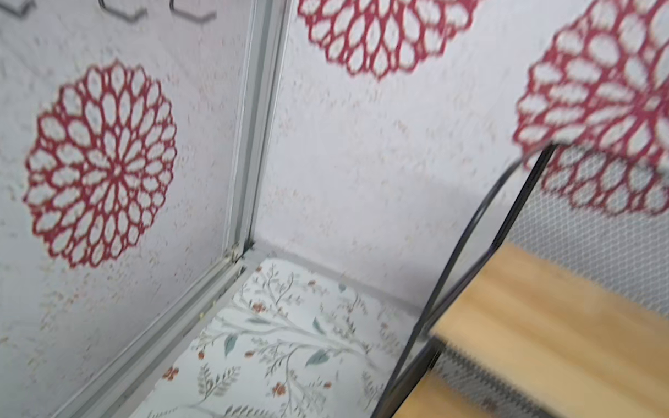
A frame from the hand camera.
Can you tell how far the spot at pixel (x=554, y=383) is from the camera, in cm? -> About 20.3 cm from the camera.
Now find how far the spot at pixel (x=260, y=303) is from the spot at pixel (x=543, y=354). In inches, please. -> ~11.6 in
